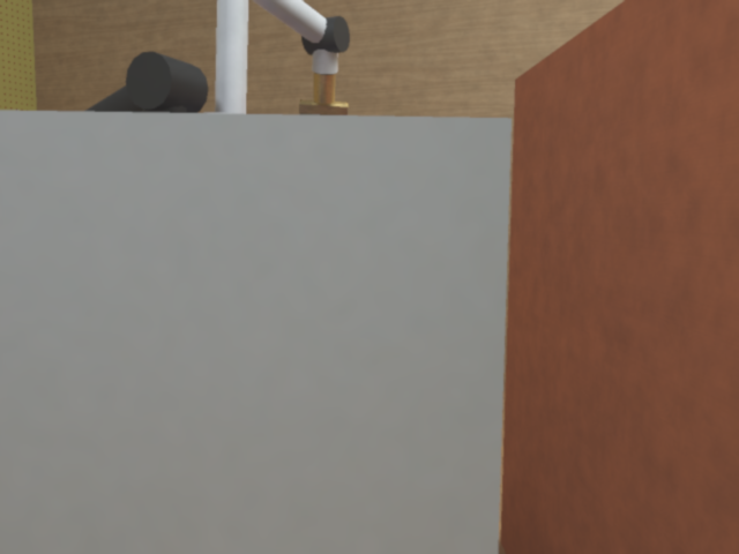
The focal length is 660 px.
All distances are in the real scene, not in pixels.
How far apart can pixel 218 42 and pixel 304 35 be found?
215mm

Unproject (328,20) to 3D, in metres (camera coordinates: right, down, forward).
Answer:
(-0.082, -0.513, 1.323)

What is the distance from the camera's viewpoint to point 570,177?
1.286 metres

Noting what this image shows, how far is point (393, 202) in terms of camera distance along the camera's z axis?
492mm

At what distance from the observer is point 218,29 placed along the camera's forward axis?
3.803 feet

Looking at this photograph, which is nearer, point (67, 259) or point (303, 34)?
point (67, 259)

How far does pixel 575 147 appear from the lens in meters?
1.262

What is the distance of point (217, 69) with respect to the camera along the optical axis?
3.817 ft

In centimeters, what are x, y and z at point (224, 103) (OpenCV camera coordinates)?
(-25.3, -30.3, 115.8)

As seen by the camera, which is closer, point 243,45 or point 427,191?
point 427,191

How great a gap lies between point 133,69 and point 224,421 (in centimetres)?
74.9

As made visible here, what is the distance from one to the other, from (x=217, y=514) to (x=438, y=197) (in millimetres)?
295

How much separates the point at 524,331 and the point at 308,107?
730 mm

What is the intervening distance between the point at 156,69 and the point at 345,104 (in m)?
0.480

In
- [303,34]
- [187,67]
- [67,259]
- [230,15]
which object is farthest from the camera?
[303,34]

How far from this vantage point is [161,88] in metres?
1.034

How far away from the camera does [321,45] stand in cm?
133.6

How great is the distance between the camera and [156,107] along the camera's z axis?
1044 millimetres

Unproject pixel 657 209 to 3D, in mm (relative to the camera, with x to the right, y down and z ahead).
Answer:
(407, -95, 936)

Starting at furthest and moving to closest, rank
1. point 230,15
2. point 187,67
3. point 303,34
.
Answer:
point 303,34, point 230,15, point 187,67

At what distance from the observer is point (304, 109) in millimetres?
1421

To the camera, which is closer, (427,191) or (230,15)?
(427,191)

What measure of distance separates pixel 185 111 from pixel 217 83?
0.349 ft
